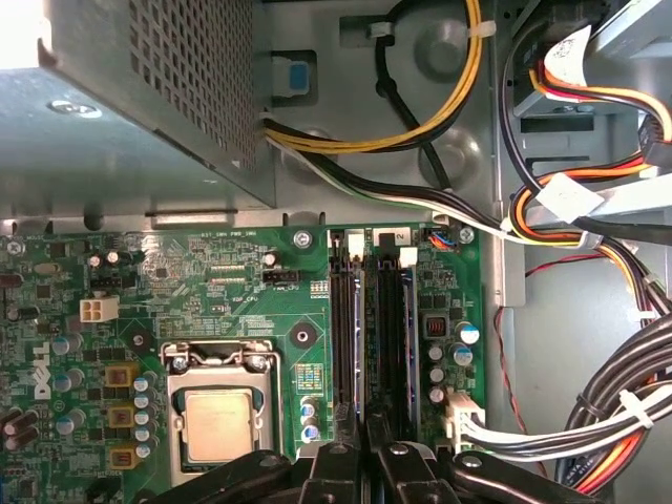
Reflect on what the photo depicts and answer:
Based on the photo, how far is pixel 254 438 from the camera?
0.18 meters

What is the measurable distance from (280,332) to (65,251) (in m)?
0.11

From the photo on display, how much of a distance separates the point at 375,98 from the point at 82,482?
0.22m

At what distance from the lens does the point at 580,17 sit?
4.75 inches

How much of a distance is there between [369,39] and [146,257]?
14.5 cm

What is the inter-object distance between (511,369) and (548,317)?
3.1 cm

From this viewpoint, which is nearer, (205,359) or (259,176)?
(259,176)

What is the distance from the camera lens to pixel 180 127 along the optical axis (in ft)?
0.28

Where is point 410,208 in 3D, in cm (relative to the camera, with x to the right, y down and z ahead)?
(3.4, -2.2, 18.6)

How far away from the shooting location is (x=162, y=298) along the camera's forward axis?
18.8cm

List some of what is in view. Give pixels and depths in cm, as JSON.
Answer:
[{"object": "processor socket", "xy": [215, 419], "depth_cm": 18.2}]

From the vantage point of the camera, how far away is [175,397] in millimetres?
183

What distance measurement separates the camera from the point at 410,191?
0.18 m

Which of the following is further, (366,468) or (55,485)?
(55,485)

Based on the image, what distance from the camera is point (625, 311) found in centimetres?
19.9

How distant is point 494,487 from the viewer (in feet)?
0.29

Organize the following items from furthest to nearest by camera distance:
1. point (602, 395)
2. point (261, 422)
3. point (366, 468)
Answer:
point (261, 422)
point (602, 395)
point (366, 468)

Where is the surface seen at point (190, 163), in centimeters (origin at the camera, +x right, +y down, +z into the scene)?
(-3.4, -2.2, 9.7)
